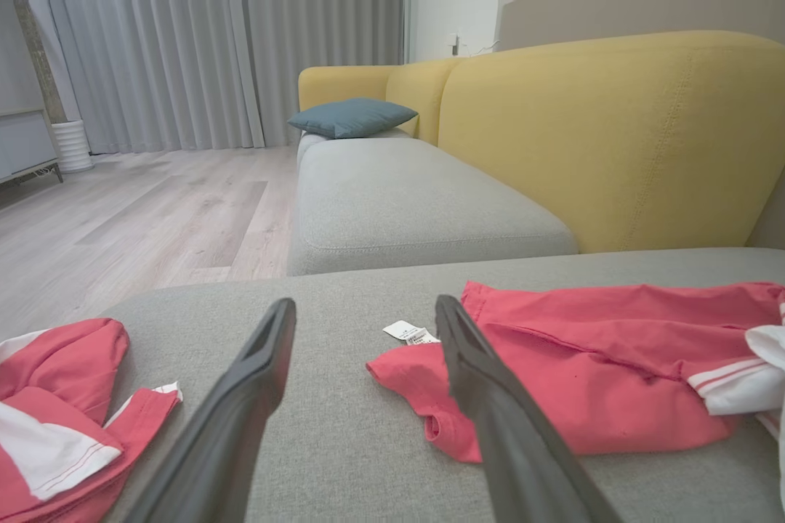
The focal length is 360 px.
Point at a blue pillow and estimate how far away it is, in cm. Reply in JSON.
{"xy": [358, 117], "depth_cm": 163.6}
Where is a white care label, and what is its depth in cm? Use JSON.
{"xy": [403, 331], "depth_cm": 33.9}
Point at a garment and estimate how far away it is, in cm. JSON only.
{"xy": [25, 460], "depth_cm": 20.3}
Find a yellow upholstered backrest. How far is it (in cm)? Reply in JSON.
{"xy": [636, 128], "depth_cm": 59.0}
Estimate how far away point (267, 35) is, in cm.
314.8
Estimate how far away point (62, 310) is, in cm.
105.6
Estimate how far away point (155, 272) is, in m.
1.264
